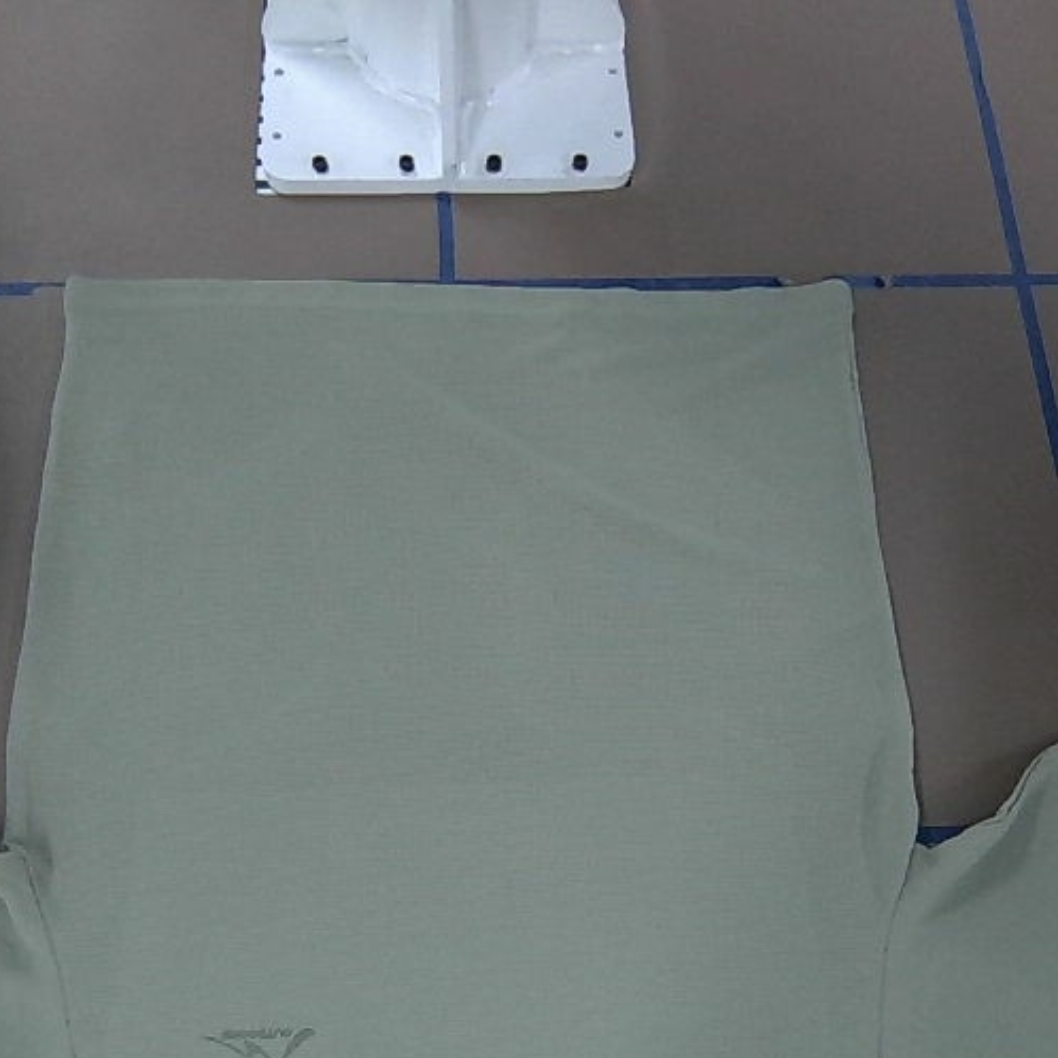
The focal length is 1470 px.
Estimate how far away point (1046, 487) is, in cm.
95.9
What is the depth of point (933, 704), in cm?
88.3
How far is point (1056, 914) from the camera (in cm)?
83.2
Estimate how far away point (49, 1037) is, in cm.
77.5
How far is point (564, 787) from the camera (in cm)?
84.8
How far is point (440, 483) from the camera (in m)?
0.928
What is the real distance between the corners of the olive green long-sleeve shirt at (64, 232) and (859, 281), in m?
0.544
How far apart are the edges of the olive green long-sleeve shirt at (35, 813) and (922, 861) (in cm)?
50.1
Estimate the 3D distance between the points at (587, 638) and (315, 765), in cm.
17.9
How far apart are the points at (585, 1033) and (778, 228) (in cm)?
57.6
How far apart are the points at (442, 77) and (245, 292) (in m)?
0.198
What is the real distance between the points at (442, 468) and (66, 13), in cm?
48.2
